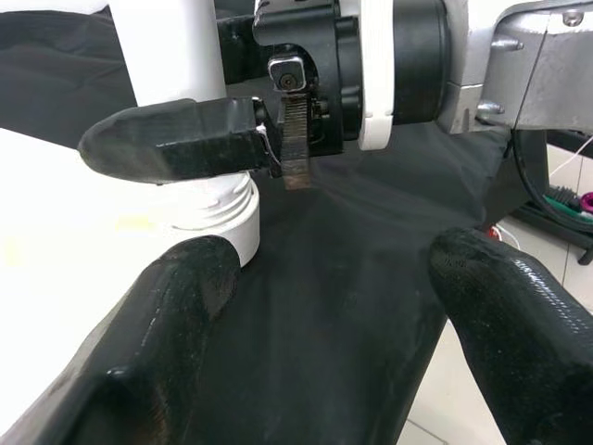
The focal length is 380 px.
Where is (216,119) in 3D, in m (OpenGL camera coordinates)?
(-0.025, 0.031, -0.116)

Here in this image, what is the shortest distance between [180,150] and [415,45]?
7.9cm

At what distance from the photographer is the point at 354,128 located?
0.129m

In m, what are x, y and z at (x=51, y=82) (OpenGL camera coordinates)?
(-0.220, 0.123, -0.333)

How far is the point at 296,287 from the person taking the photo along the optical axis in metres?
0.208

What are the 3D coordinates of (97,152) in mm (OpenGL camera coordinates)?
(-67, 23, -126)

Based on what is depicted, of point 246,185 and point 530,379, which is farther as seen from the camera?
point 246,185

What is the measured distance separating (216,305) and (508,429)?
0.206ft

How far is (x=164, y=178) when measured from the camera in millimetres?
126

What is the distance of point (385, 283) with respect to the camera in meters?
0.213

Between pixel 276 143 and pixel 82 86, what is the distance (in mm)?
296

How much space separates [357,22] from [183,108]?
61 mm

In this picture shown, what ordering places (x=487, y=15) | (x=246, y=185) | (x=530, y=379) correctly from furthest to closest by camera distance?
1. (x=246, y=185)
2. (x=487, y=15)
3. (x=530, y=379)

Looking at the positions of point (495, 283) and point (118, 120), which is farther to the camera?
point (118, 120)

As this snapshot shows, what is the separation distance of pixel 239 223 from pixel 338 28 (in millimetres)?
100

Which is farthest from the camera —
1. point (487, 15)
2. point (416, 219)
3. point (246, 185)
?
point (416, 219)

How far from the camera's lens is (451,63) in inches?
4.55

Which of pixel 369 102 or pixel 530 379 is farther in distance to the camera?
pixel 369 102

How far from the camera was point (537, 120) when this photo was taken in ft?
0.412

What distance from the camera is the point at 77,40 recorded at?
406 mm

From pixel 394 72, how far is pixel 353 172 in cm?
18.0

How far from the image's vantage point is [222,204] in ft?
0.577

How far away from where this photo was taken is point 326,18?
0.116m
